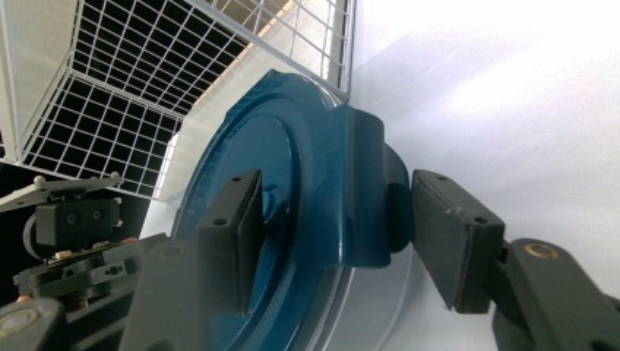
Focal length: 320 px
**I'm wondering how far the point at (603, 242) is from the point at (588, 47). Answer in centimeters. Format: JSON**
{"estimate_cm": 6.8}

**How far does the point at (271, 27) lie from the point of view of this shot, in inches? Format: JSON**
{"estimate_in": 13.6}

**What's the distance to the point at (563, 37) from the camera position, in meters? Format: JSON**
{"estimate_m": 0.118}

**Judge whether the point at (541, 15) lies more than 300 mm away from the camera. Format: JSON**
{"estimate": false}

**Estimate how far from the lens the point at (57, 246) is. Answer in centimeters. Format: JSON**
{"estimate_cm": 21.8}

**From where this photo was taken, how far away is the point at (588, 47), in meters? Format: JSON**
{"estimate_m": 0.111}

